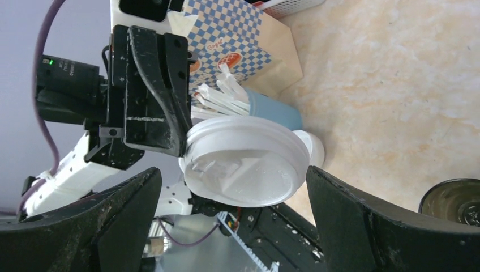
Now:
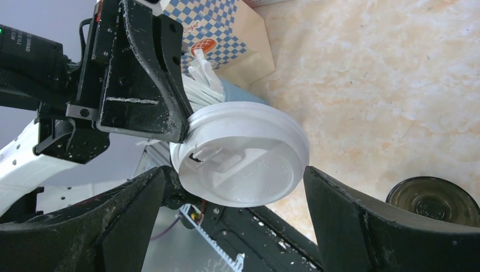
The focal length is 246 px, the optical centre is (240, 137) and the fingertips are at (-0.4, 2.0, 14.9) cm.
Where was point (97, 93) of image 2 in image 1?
[121, 113]
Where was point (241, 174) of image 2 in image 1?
[243, 179]
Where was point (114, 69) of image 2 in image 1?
[130, 92]
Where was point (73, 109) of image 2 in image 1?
[103, 130]
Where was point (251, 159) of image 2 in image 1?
[248, 167]
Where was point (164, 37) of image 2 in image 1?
[169, 54]
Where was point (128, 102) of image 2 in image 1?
[143, 120]
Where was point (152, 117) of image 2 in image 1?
[161, 133]
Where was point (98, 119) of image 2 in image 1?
[123, 136]
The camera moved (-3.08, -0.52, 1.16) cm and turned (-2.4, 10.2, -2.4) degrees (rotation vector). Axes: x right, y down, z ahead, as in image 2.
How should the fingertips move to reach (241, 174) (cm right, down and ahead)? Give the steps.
Match in image 1: (243, 179)
Lens distortion: small
Corrected for the turn = (243, 179) rotated by (2.4, -10.2, 2.4) degrees = (197, 168)
Parallax in x = 197 − 241 = -44 px
Pixels from centre = 197 − 240 = -43 px
Depth = (focal length × move right − pixels from centre × move ahead) / parallax = (246 × (-3.08) − (-43) × 1.16) / (-44) = (-757.68 − (-49.88)) / (-44) = -707.8 / (-44) = 16.1 cm
Right of the camera = (x − centre x) × depth / focal length = (241 − 240) × 16.1 / 246 = 0.1 cm
Down from the camera = (y − centre y) × depth / focal length = (174 − 137) × 16.1 / 246 = 2.4 cm
From the fingertips = (right, down, depth) − fingertips = (0.1, 2.4, 16.1) − (-0.4, 2.0, 14.9) = (0.5, 0.4, 1.2) cm
Would the fingertips close on that exact spot? maybe
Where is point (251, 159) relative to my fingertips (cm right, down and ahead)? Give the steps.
Match in image 1: (248, 167)
Lens distortion: small
Corrected for the turn = (248, 167) rotated by (2.4, -10.2, 2.4) degrees = (203, 156)
Parallax in x = 203 − 251 = -48 px
Pixels from centre = 203 − 240 = -37 px
Depth = (focal length × move right − pixels from centre × move ahead) / parallax = (246 × (-3.08) − (-37) × 1.16) / (-48) = (-757.68 − (-42.92)) / (-48) = -714.76 / (-48) = 14.9 cm
Right of the camera = (x − centre x) × depth / focal length = (251 − 240) × 14.9 / 246 = 0.7 cm
Down from the camera = (y − centre y) × depth / focal length = (159 − 137) × 14.9 / 246 = 1.3 cm
From the fingertips = (right, down, depth) − fingertips = (0.7, 1.3, 14.9) − (-0.4, 2.0, 14.9) = (1.1, -0.7, 0.0) cm
Would the fingertips close on that exact spot? maybe
